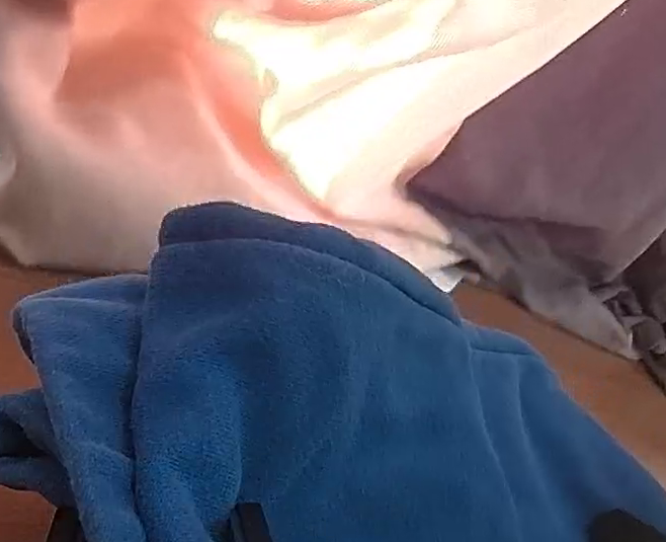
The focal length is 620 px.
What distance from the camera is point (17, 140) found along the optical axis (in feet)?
0.79

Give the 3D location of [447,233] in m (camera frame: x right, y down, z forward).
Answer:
(0.091, -0.031, 0.484)

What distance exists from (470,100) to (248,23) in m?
0.15

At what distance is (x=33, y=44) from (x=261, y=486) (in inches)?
9.04

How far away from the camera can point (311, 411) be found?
13.7cm

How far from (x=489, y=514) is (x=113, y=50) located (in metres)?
0.27

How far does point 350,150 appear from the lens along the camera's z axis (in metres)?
0.36

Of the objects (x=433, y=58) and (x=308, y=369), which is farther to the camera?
(x=433, y=58)

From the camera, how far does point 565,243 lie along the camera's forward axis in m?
0.54

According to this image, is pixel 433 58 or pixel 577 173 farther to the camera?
pixel 577 173

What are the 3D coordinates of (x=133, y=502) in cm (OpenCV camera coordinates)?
(-3.6, 4.3, 10.5)

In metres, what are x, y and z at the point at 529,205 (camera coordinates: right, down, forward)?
(0.156, -0.054, 0.470)

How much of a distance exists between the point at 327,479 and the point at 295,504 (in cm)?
1.2

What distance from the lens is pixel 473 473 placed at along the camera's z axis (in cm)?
17.6

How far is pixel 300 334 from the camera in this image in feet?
0.45

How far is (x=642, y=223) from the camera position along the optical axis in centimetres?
49.6

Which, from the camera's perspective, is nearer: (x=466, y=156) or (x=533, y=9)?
(x=533, y=9)

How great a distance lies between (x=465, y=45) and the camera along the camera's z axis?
0.962 feet

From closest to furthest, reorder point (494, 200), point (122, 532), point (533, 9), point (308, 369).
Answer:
point (122, 532), point (308, 369), point (533, 9), point (494, 200)

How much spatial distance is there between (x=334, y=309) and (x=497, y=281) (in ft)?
1.42

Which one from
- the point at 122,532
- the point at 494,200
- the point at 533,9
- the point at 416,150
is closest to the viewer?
the point at 122,532

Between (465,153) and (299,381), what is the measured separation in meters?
0.35

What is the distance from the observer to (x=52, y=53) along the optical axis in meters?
0.26
